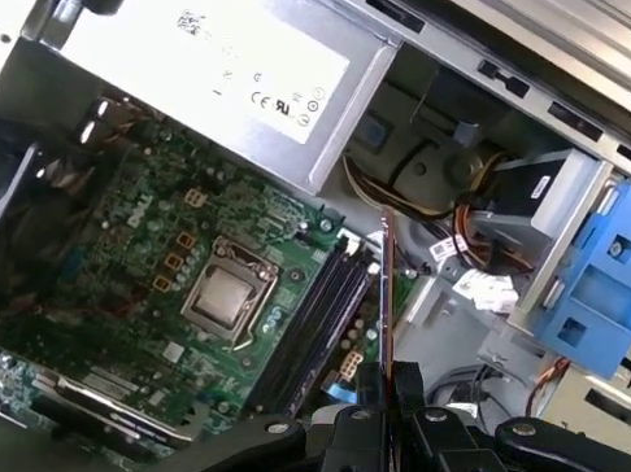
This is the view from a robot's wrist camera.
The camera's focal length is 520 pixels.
measured depth of pixel (243, 114)	23.2 cm
3D distance between pixel (218, 213) and the power supply seen at (218, 43)	16.6 cm
pixel (323, 389) or the power supply seen at (218, 43) in front	the power supply seen at (218, 43)
distance from camera to pixel (527, 318)	23.3 cm
